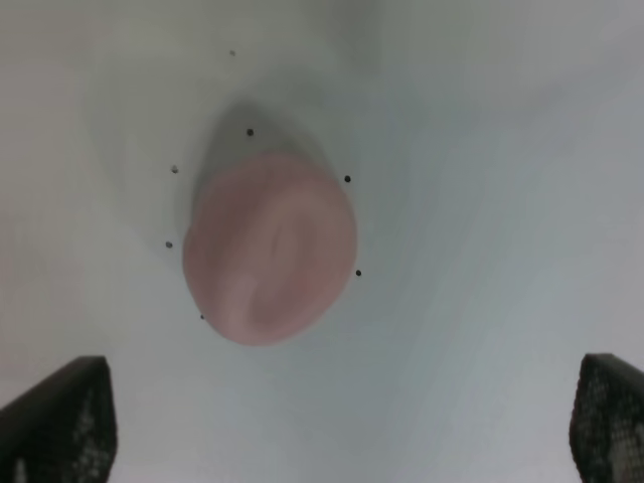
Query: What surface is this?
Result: A plain, pale grey-white surface
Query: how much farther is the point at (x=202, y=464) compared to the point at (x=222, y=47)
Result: approx. 4.4 cm
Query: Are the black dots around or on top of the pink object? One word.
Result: Around
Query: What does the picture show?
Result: A smooth, rounded pink object with a shallow dip in its top sits on a pale surface among small black dots, with dark gripper tips at the lower corners.
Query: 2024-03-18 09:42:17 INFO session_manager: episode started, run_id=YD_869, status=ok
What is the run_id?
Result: YD_869
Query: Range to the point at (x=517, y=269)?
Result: approx. 24.9 cm
